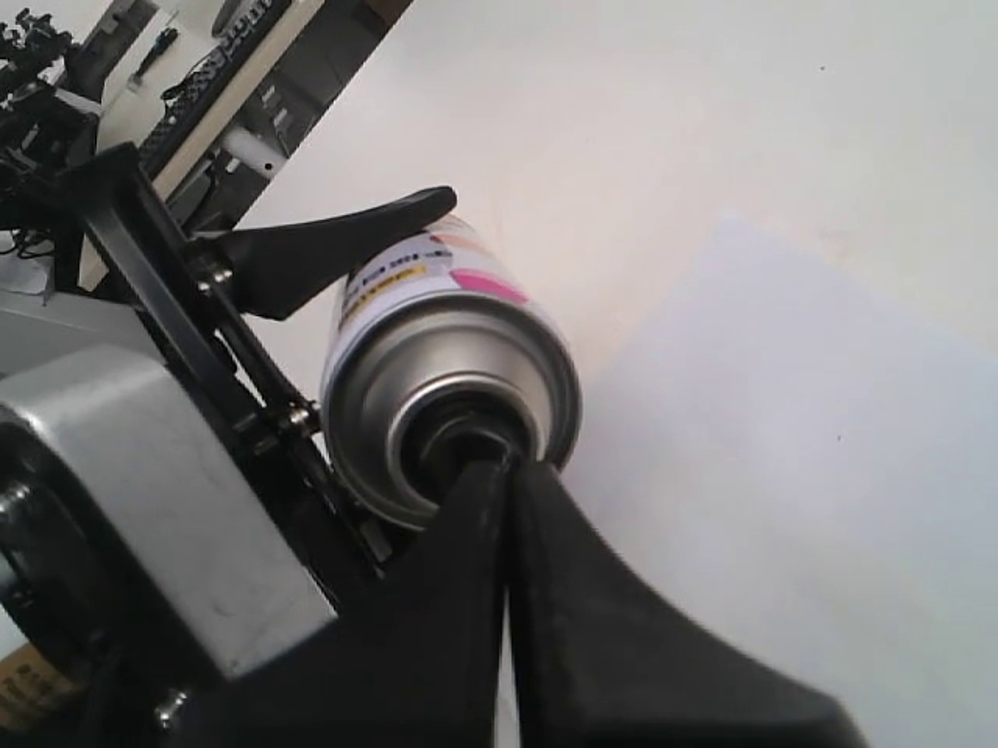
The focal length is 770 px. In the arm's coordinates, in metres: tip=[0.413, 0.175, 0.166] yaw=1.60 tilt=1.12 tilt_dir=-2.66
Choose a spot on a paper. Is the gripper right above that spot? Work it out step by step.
Paper: at (785, 460)
Spot straight below the gripper: (909, 712)
Gap right in the image ≈ -0.022 m
Gap up in the image ≈ 0.095 m
Image right, in the arm's axes = (cos(yaw), sin(yaw)) = (cos(1.60), sin(1.60)) = (-0.029, 1.000)
Image up, in the arm's axes = (-sin(yaw), cos(yaw)) = (-1.000, -0.029)
Move = gap right × image right + gap up × image up = -0.022 × (-0.029, 1.000) + 0.095 × (-1.000, -0.029) = (-0.094, -0.025) m
New position = tip + move = (0.413, 0.175) + (-0.094, -0.025) = (0.319, 0.150) m
Distance to move = √((-0.094)² + (-0.025)²) = 0.097 m
Lined up (within 0.02 m)? 0.097 ≥ 0.02, so no
